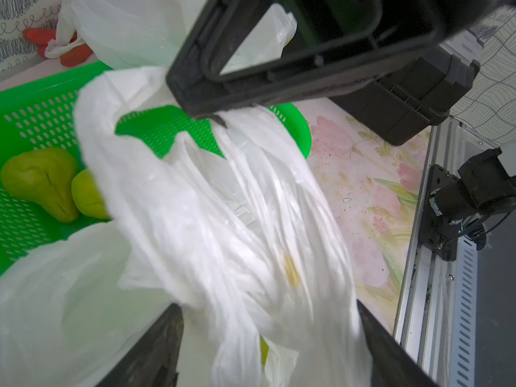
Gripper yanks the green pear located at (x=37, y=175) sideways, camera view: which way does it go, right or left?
right

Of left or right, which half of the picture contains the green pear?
left

